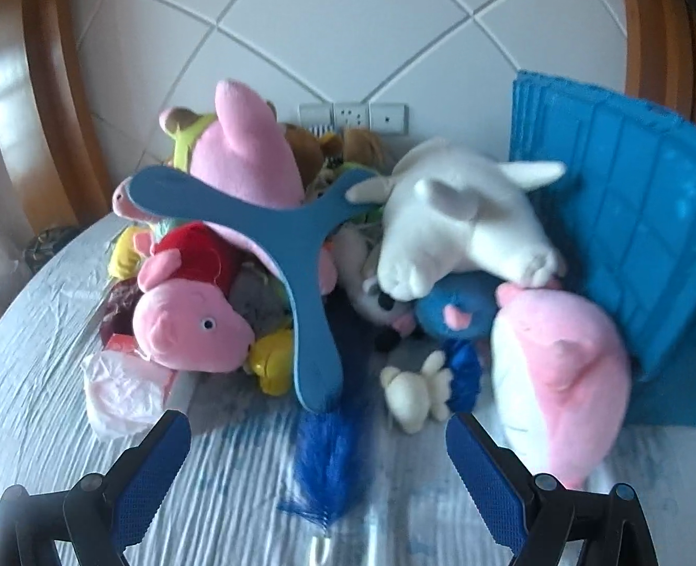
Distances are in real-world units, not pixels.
est. distance point (598, 343) to point (554, 209): 24.5 centimeters
point (554, 209) camera depth: 34.5 centimeters
depth to point (145, 91): 64.2 centimeters
depth at point (570, 420): 16.4 centimeters
